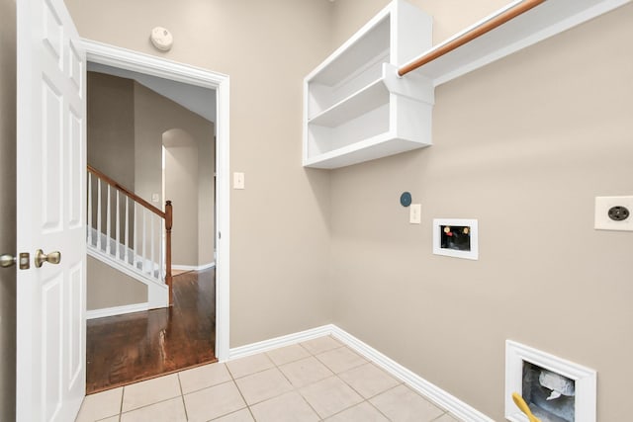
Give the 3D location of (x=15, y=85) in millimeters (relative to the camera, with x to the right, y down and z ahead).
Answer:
(-1268, -529, 1225)

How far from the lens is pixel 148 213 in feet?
12.0

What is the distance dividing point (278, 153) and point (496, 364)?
187 centimetres

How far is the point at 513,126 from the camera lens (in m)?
1.29

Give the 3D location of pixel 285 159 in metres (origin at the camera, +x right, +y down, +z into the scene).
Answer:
(-0.25, -0.41, 2.30)

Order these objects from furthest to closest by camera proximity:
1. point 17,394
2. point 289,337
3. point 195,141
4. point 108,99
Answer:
1. point 195,141
2. point 108,99
3. point 289,337
4. point 17,394

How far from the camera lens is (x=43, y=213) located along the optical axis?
110 cm

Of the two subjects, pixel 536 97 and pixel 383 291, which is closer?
pixel 536 97

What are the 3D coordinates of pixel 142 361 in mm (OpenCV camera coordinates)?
(-1245, 1078, 2086)

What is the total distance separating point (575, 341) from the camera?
1106mm

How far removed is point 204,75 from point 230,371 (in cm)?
202

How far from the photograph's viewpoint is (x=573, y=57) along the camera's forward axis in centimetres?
111

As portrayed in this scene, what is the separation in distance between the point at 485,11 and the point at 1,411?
8.64ft

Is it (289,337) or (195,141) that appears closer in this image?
(289,337)

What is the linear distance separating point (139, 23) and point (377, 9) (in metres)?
1.55

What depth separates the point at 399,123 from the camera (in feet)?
4.99

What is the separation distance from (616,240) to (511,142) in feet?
1.72

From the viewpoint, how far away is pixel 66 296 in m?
1.36

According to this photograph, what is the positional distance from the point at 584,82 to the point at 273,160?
1774mm

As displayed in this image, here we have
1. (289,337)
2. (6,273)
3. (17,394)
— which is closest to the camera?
(17,394)

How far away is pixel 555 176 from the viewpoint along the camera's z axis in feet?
3.79

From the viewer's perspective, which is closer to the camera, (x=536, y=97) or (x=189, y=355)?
(x=536, y=97)

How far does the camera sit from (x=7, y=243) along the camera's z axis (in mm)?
1162
